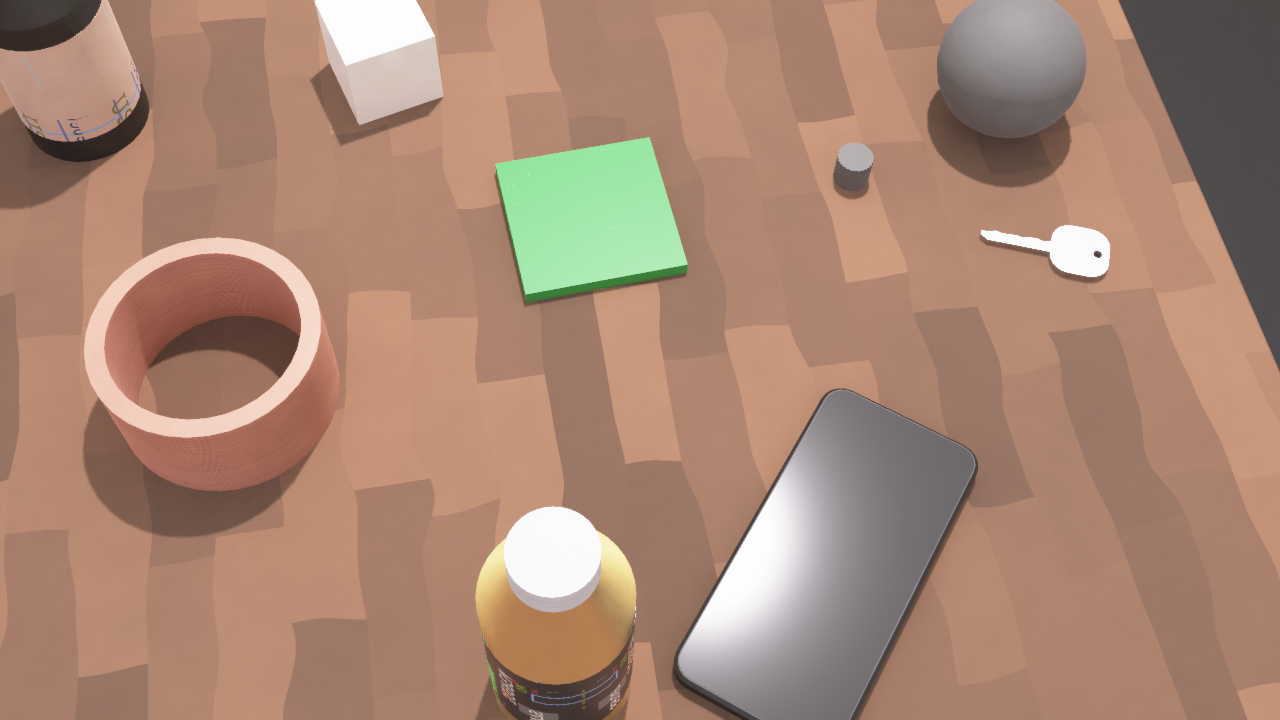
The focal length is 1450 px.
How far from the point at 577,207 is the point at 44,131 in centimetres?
24.2

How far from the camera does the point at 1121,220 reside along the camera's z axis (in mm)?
665

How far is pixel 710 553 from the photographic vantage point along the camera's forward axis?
0.579 meters

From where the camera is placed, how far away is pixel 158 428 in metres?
0.547

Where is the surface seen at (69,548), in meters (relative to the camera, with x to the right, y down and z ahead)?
(-0.226, 0.075, 0.574)

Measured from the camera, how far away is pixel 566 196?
657 mm

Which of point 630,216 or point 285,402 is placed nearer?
point 285,402

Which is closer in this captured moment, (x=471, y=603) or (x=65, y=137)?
(x=471, y=603)

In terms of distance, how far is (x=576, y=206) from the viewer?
0.654 metres

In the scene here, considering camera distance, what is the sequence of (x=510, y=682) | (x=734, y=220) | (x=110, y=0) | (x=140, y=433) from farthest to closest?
(x=110, y=0)
(x=734, y=220)
(x=140, y=433)
(x=510, y=682)

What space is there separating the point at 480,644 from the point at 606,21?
32.4cm

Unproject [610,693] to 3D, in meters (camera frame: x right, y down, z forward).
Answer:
(-0.010, 0.117, 0.509)

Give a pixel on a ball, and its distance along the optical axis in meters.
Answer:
(1011, 66), 0.635 meters

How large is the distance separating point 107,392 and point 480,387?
0.149 m

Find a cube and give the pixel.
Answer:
(380, 54)

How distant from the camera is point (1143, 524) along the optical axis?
589mm

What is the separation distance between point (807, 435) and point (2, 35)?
370 mm

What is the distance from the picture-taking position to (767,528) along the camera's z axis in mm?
576

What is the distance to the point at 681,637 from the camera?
1.840 ft
